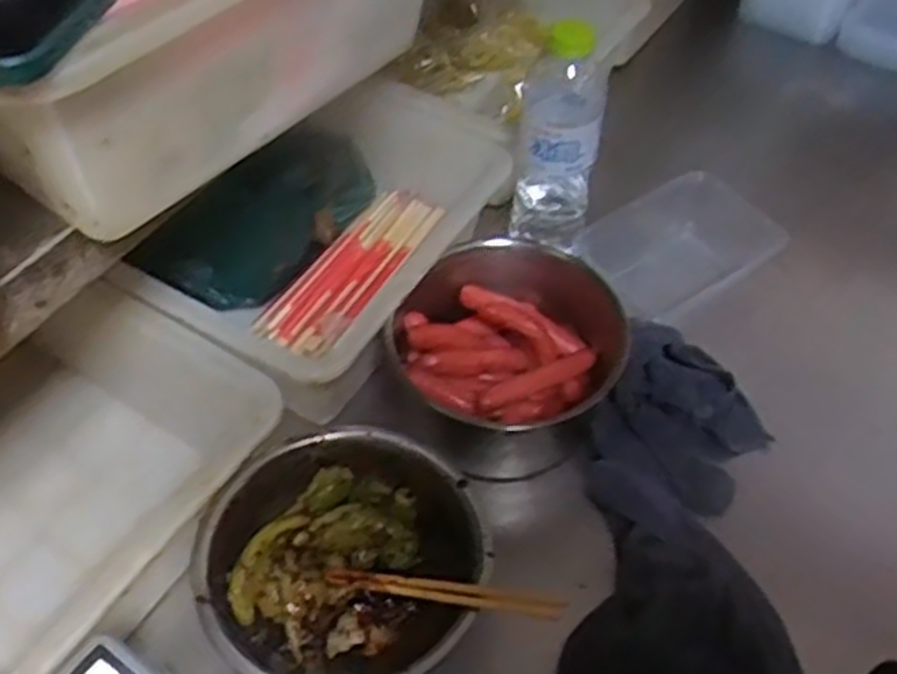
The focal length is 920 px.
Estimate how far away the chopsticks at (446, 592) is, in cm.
57.4
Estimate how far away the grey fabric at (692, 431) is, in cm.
69.0
